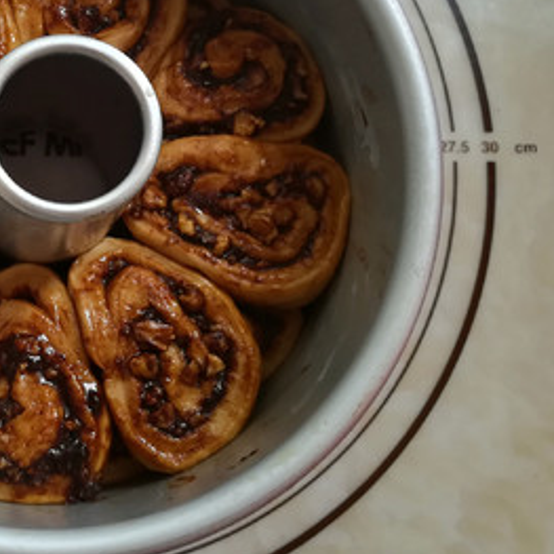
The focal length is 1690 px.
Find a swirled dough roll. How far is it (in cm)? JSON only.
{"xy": [165, 352], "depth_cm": 51.6}
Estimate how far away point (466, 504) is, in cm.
53.0
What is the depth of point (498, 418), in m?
0.537
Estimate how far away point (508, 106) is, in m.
0.564
